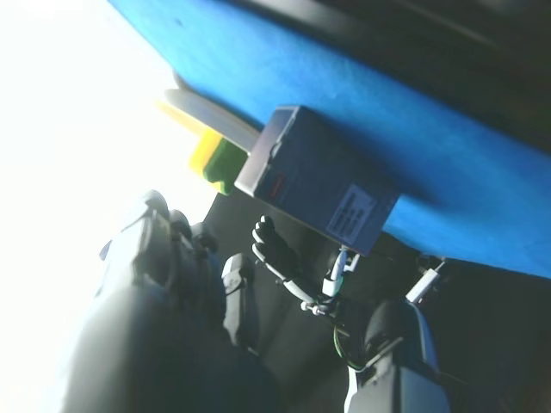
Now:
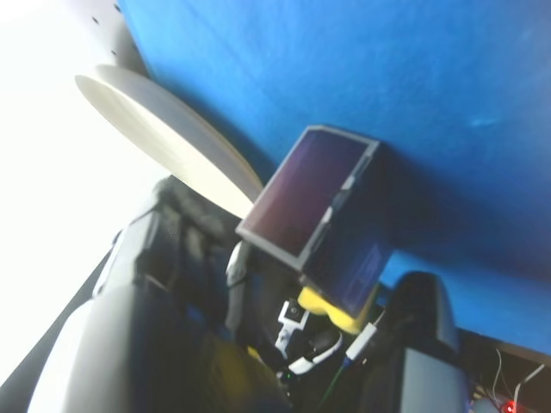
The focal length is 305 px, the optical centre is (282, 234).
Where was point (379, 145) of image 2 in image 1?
[296, 109]
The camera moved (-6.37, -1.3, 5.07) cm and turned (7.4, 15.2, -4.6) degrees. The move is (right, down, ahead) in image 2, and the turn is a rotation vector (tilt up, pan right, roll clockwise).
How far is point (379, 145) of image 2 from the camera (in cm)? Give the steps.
Same point in image 1: (296, 109)
Lens distortion: small
With the camera's turn undone = (296, 109) rotated by (-7.4, -15.2, 4.6) degrees = (223, 149)
Parallax in x = 223 - 379 = -156 px
Pixels from centre = 223 - 282 = -59 px
Depth = (focal length · move right - pixels from centre · move ahead) / parallax = (305 · (-6.37) - (-59) · 5.07) / (-156) = (-1942.85 - (-299.13)) / (-156) = -1643.72 / (-156) = 10.5 cm
